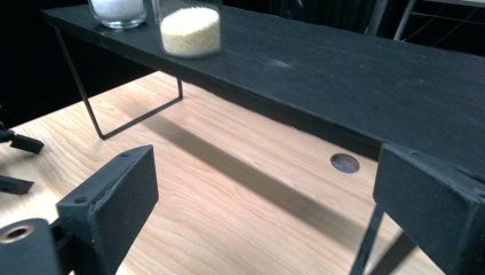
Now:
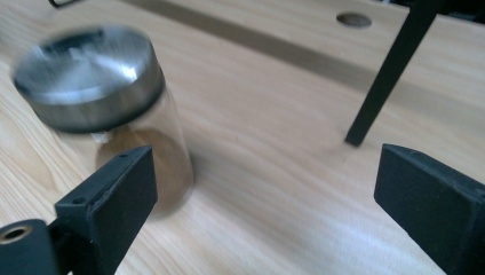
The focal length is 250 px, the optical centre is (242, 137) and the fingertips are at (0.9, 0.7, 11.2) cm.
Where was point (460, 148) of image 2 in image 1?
out of view
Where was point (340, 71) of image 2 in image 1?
[334, 225]
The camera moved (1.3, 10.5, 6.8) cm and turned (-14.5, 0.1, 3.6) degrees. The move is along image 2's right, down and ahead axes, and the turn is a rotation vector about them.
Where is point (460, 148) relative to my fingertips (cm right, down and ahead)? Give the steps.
Same point in image 1: out of view, so can't triangulate
Depth by eye ≈ 23.9 cm
Right of the camera ≈ 21.1 cm
Down from the camera ≈ 1.1 cm
From the fingertips = (right, down, depth) - fingertips = (21.1, 1.1, 23.9) - (0.9, 0.7, 11.2) = (20.2, 0.4, 12.7) cm
Between the fingers? no
